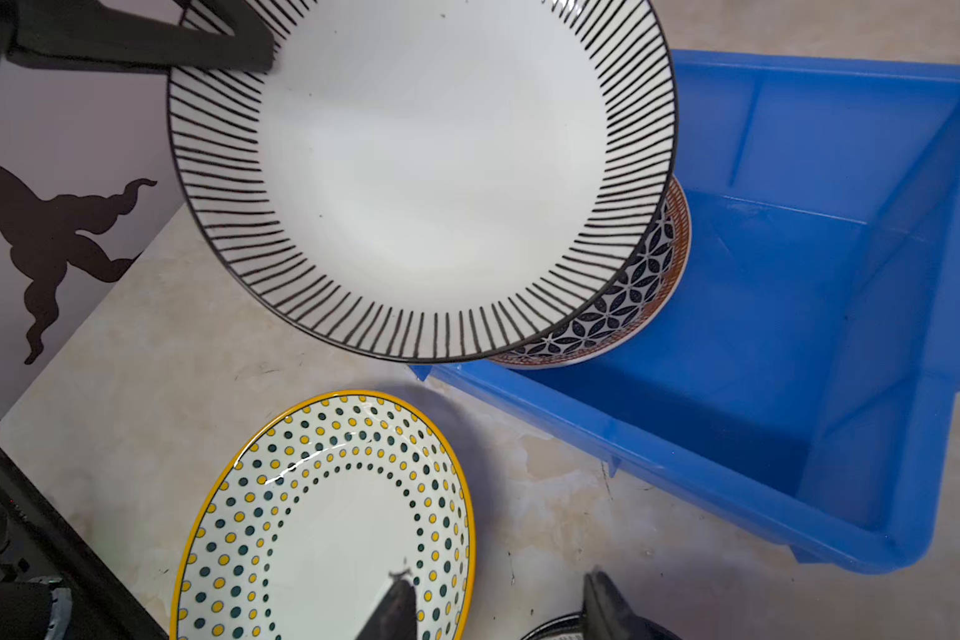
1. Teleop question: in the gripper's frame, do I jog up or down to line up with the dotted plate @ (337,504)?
In the gripper's own frame, pointing straight at the dotted plate @ (337,504) requires the gripper to move down.
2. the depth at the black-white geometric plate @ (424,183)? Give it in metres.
In camera coordinates, the black-white geometric plate @ (424,183) has a depth of 0.198 meters.
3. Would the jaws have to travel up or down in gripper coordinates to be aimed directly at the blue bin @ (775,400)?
To aim directly at the blue bin @ (775,400), the end effector must shift, in its own frame, down.
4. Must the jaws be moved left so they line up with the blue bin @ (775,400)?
No.
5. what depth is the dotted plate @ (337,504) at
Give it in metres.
The dotted plate @ (337,504) appears at a camera distance of 0.305 meters.
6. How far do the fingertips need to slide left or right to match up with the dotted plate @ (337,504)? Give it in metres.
The side offset from the fingertips to the dotted plate @ (337,504) works out to 0.113 meters to the left.
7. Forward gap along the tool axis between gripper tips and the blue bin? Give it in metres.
The blue bin lies ahead of the gripper tips, along the gripper axis, by 0.153 meters.
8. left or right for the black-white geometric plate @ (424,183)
Aligning the TCP with the black-white geometric plate @ (424,183) requires a shift to the left.
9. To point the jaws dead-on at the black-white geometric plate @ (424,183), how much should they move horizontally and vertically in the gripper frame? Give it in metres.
In the end effector's frame, pointing the fingers straight at the black-white geometric plate @ (424,183) calls for a shift of 0.031 meters to the left and 0.066 meters up.
